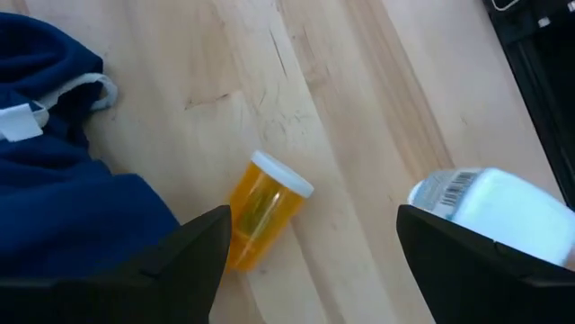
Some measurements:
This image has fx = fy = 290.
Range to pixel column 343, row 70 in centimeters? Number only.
21.2
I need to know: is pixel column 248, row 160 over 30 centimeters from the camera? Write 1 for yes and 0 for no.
0
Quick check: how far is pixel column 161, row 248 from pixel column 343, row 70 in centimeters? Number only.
18.1
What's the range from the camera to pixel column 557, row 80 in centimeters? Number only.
20.4
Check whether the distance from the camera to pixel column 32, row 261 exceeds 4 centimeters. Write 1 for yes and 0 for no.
1
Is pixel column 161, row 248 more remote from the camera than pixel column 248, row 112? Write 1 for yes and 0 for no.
0
